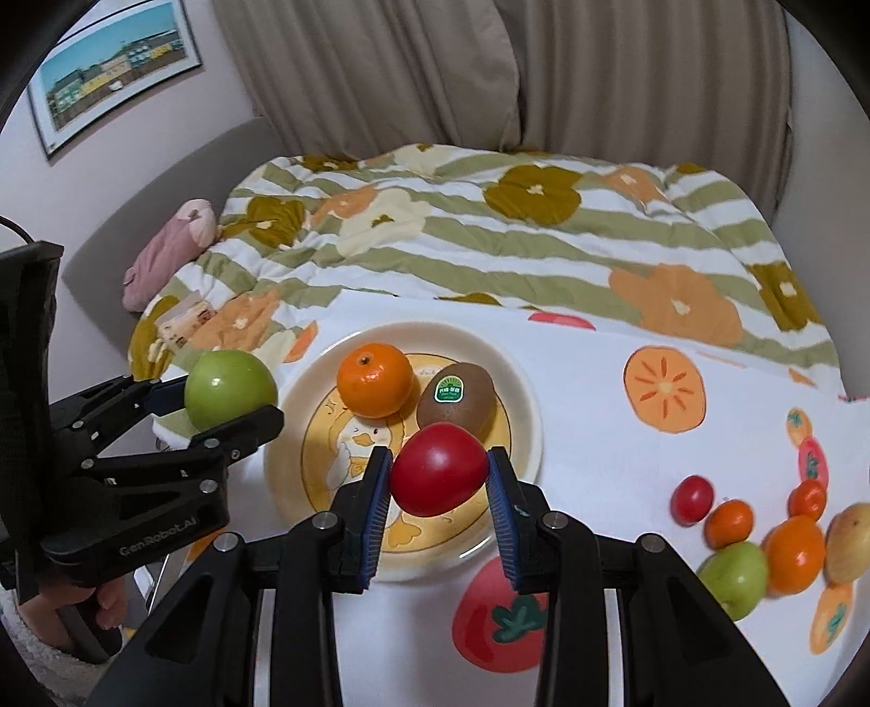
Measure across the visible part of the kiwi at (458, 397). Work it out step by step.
Actual size ≈ 4.8 cm
Opposite edges: (423, 392), (495, 404)
Size in pixels = √((495 − 423)² + (404 − 392)²) = 73 px
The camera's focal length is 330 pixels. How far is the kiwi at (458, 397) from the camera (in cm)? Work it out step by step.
Depth = focal length × actual size / size in pixels = 330 × 4.8 / 73 = 21.7 cm
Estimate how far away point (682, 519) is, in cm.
15.9
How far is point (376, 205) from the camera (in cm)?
82.2
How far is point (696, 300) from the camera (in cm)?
46.9
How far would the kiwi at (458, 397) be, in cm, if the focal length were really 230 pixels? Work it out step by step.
Depth = focal length × actual size / size in pixels = 230 × 4.8 / 73 = 15.1 cm
